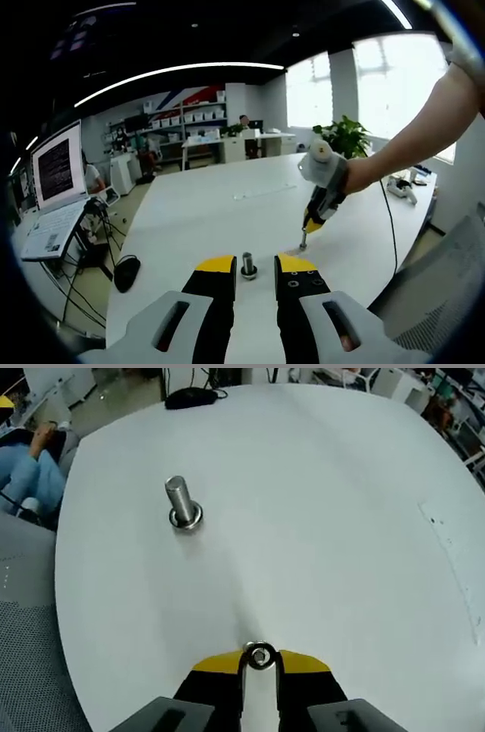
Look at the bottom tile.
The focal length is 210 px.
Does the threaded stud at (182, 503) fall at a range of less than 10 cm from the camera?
No.
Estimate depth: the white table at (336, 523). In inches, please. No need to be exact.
I'd say 9 in.
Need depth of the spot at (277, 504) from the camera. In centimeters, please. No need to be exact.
About 24 cm from the camera.
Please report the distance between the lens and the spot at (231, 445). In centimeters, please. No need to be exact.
Looks like 28 cm.
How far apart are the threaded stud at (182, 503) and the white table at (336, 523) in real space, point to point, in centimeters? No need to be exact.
Straight line: 18 cm.
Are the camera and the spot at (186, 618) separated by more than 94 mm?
Yes.
